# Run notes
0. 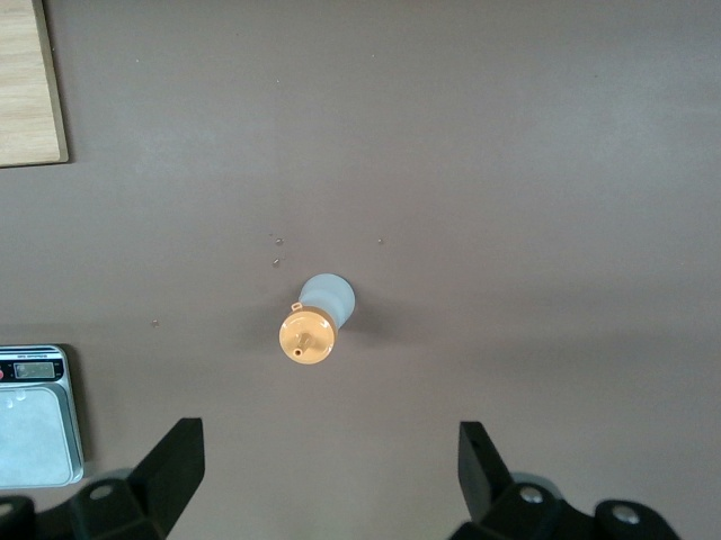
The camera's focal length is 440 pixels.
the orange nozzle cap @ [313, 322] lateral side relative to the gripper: left
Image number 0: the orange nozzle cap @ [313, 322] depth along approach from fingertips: 10 inches
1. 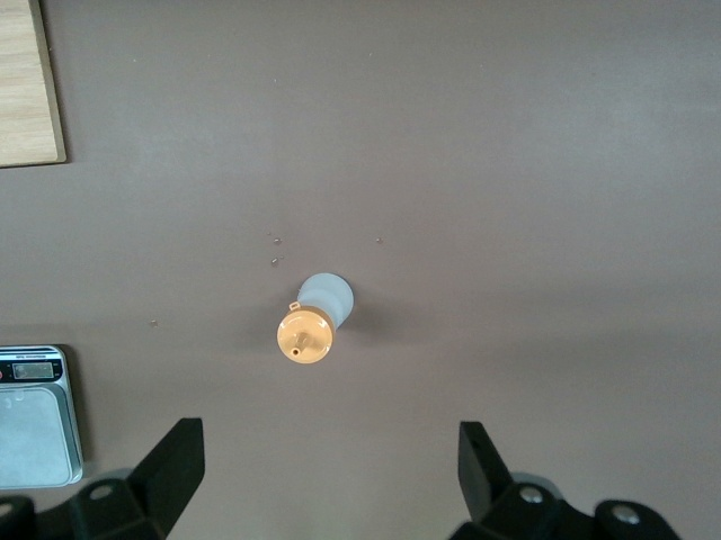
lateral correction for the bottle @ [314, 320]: left
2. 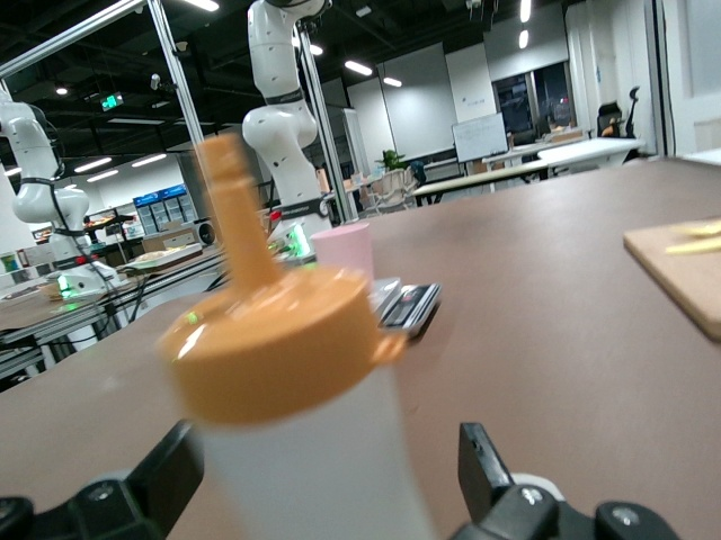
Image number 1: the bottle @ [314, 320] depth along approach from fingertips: 10 inches
